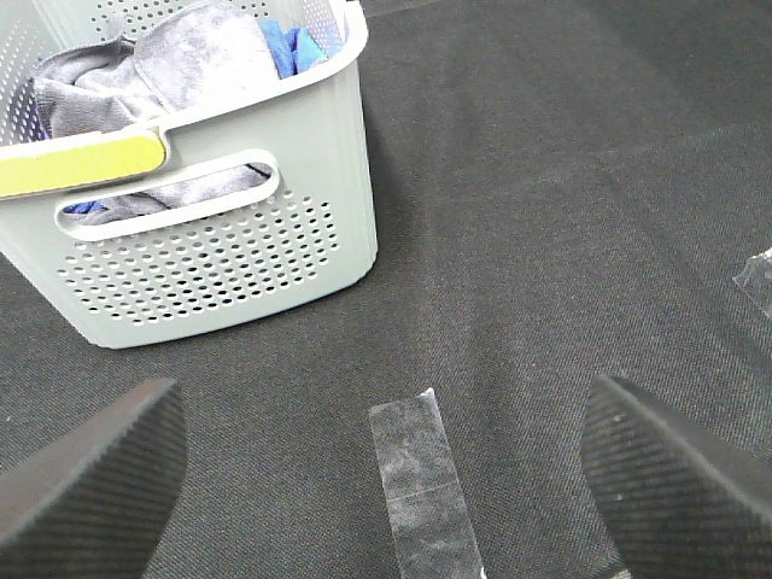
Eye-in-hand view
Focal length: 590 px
Operator: Suppose you drive the end effector forward by 36 cm. Would you still come up short of the grey perforated plastic basket near (243, 252)?
Robot: No
Operator: lateral offset of the grey perforated plastic basket near (243, 252) from the gripper fingers in centimeters?
Robot: 8.7 cm to the left
